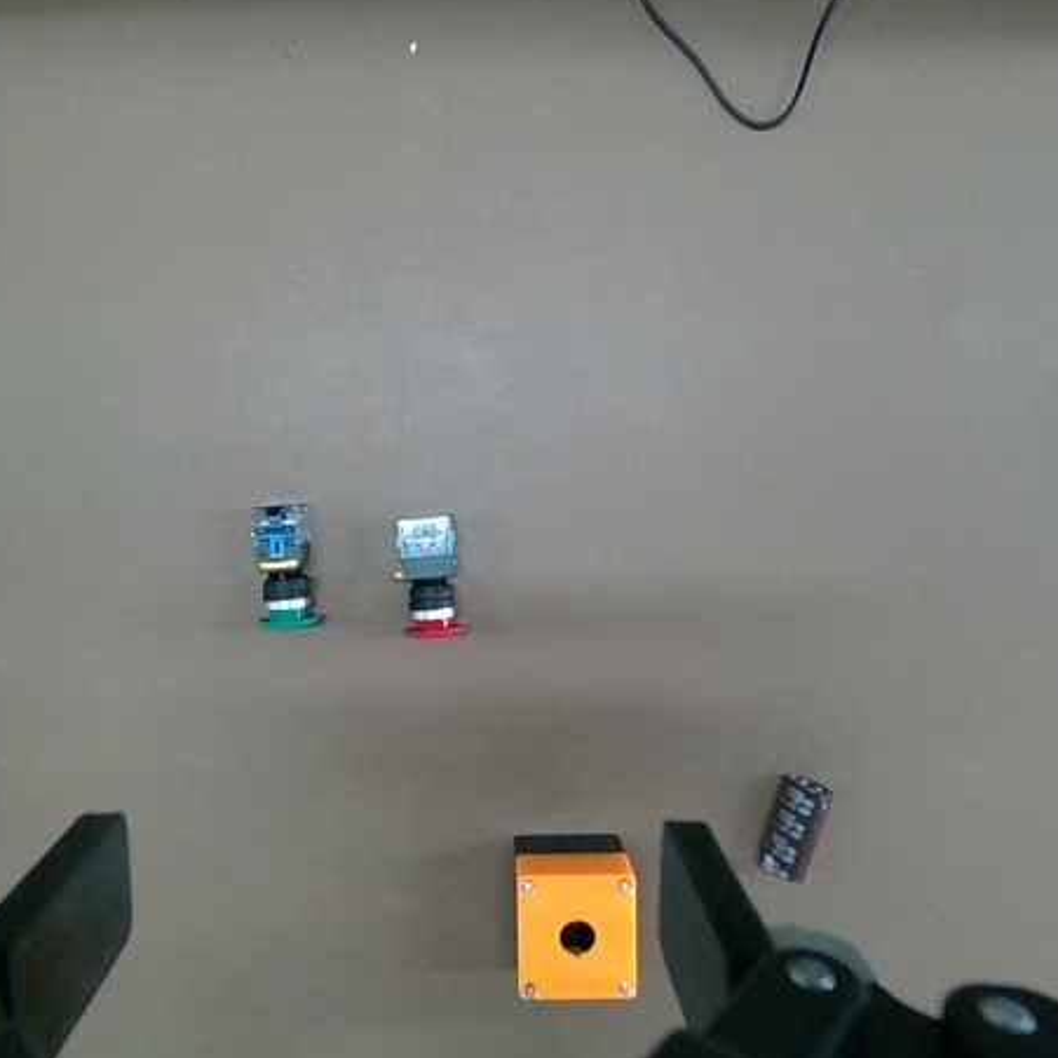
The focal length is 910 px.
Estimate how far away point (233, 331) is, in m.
0.590
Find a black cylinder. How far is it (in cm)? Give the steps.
Pixel: (794, 824)
Edge pixels: (777, 875), (809, 779)
Span in the image = sqrt((809 - 777)^2 + (875 - 779)^2) = 101 px
True span: about 6.5 cm
Depth = focal length * true span / span in the image = 910 * 6.5 / 101 = 58.6 cm
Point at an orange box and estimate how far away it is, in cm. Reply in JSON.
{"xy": [575, 920], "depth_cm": 54.9}
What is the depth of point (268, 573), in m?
0.574
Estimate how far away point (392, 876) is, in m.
0.610
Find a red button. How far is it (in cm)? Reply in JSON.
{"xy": [432, 575], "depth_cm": 57.2}
